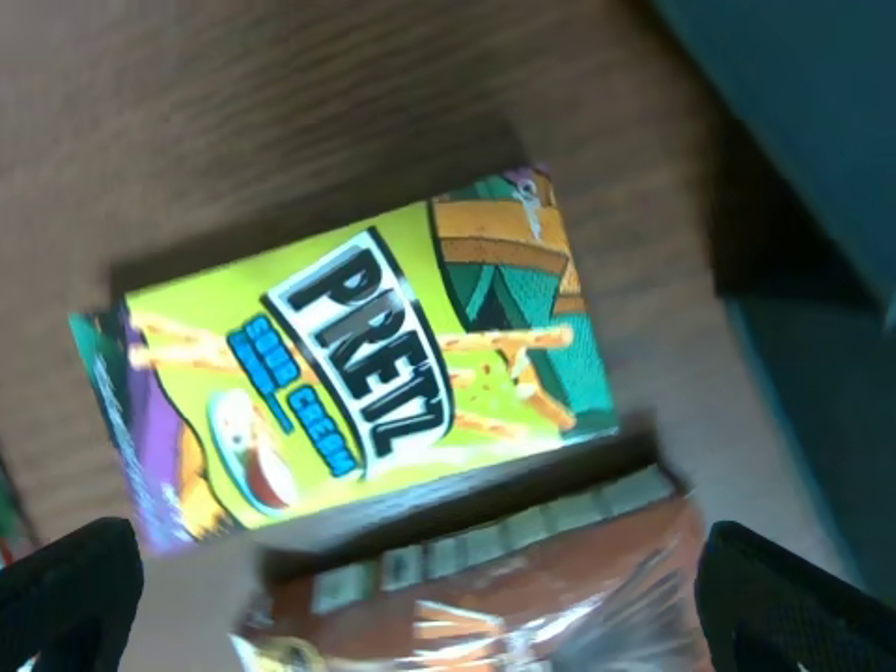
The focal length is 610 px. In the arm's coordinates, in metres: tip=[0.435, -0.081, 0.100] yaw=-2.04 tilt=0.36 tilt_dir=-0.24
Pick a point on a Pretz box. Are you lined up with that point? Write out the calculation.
Pretz box: pixel (353, 355)
Going straight down, the gripper lands at: (434, 426)
Gap right in the picture ≈ -0.023 m
Gap up in the picture ≈ 0.020 m
Picture right, in the arm's axes = (cos(yaw), sin(yaw)) = (cos(-2.04), sin(-2.04)) = (-0.452, -0.892)
Picture up, in the arm's axes = (-sin(yaw), cos(yaw)) = (0.892, -0.452)
Move = gap right × picture right + gap up × picture up = -0.023 × (-0.452, -0.892) + 0.020 × (0.892, -0.452) = (0.028, 0.011) m
New position = tip + move = (0.435, -0.081) + (0.028, 0.011) = (0.463, -0.070) m
Distance to move = √(0.028² + 0.011²) = 0.030 m
Lined up (within 0.02 m)? 0.030 ≥ 0.02, so no
